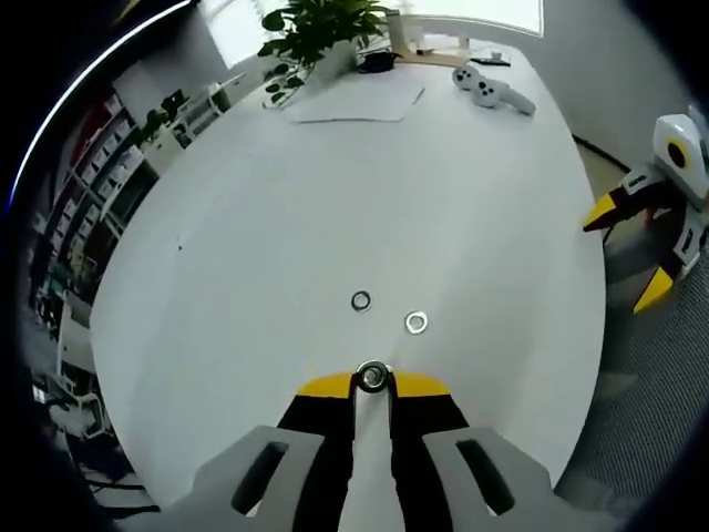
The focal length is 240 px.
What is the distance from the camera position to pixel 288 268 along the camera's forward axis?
241 millimetres

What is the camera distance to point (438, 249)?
217 mm

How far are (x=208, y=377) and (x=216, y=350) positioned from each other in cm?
3.5

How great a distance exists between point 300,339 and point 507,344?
0.183 metres

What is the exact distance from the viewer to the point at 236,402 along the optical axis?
0.602 feet

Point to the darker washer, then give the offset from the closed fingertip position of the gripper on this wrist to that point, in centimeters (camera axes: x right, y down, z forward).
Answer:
(360, 300), offset (-0.4, -2.3, 8.5)

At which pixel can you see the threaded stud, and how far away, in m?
[372, 377], 0.126 m

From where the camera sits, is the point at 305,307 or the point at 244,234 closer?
the point at 305,307

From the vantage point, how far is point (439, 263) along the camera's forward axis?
210 mm

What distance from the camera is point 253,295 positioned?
23.6 centimetres

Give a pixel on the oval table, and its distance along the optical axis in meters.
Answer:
(332,200), 0.274 meters

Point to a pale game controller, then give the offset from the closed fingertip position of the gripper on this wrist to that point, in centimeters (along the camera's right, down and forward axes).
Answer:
(491, 89), offset (23.5, -39.2, 17.2)

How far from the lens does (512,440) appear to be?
12.6cm

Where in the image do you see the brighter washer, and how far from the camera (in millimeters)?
(415, 323), 191 millimeters

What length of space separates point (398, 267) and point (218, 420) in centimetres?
25.4

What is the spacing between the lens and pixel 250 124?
0.494 m

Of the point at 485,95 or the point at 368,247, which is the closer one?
the point at 368,247

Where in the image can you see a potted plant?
[316,31]

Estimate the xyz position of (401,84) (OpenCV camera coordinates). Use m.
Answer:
(0.079, -0.438, 0.422)

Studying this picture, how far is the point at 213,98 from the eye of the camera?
1.675m

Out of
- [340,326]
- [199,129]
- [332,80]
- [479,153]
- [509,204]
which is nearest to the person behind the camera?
[340,326]

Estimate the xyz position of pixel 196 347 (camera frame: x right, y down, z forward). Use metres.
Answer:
(-0.211, 0.095, 0.220)

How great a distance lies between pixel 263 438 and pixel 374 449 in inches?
5.57
